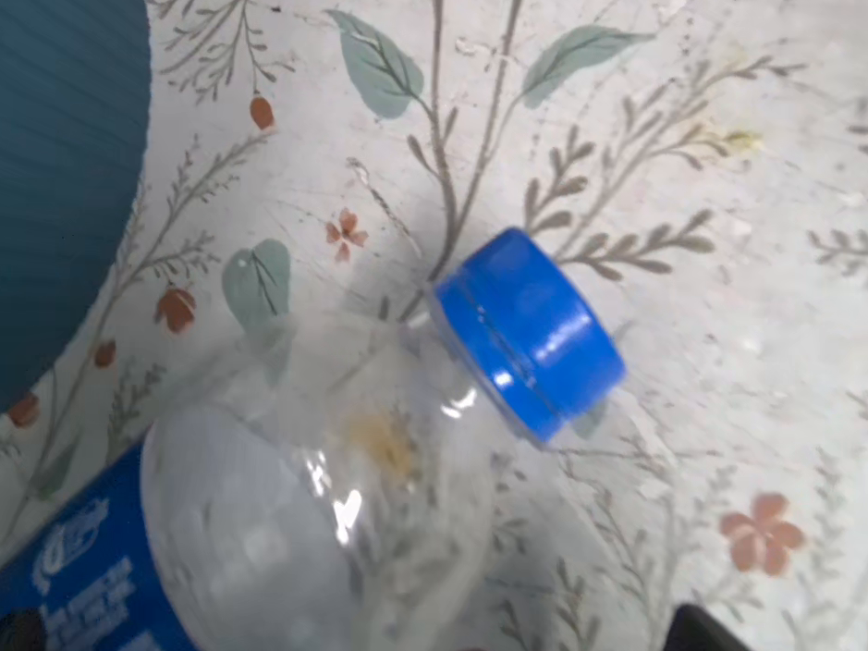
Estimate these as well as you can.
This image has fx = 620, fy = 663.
(1) To pass between the blue-labelled bottle seen at (255, 571) and the blue cap seen at (514, 309) without going around either, which side of the blue-labelled bottle seen at (255, 571) should the fingers skim past, right or left?
[A] left
[B] right
Solution: B
(2) Making a two-panel strip of the blue cap seen at (514, 309) and the blue-labelled bottle seen at (255, 571) arranged as they are in the photo, which panel goes on the left, the blue-labelled bottle seen at (255, 571) or the blue cap seen at (514, 309)?
[A] the blue-labelled bottle
[B] the blue cap
Solution: A
(3) Suppose the image is rotated 180 degrees. Which of the blue cap seen at (514, 309) or the blue-labelled bottle seen at (255, 571) would end up nearer the bottom edge?
[A] the blue-labelled bottle
[B] the blue cap
Solution: B
